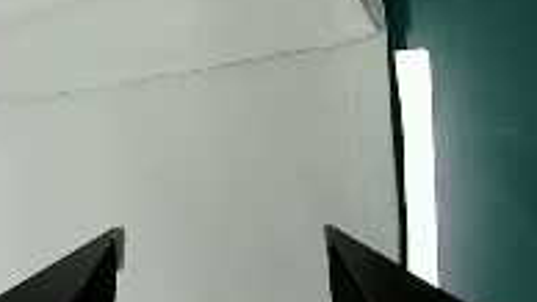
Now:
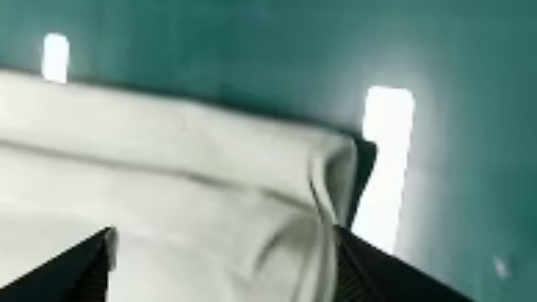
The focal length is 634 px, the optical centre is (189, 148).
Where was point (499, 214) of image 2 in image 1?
out of view
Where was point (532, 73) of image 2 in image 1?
out of view
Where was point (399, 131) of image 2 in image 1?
out of view
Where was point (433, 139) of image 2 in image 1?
out of view
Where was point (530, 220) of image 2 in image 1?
out of view
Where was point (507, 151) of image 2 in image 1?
out of view
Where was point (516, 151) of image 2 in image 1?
out of view
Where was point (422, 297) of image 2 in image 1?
on the gripper
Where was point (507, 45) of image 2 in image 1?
out of view
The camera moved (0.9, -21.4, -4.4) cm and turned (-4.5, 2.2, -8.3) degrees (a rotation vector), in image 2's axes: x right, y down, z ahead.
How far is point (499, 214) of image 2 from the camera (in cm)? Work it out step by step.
Match in image 1: out of view, so can't triangulate
Estimated depth ≈ 26.3 cm
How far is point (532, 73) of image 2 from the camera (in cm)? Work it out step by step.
Match in image 1: out of view, so can't triangulate
Estimated depth ≈ 25.3 cm
